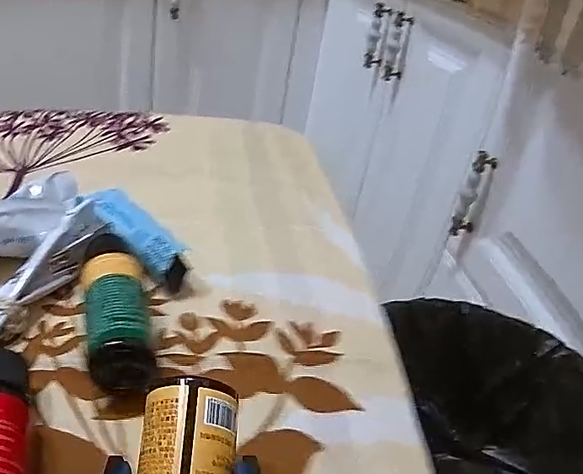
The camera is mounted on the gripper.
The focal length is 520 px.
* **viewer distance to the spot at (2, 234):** 185 mm
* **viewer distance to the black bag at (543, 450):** 354 mm
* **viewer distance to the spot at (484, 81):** 608 mm
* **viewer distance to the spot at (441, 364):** 372 mm
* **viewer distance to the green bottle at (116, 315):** 152 mm
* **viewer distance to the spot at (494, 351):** 369 mm
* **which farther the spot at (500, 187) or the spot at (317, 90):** The spot at (317, 90)
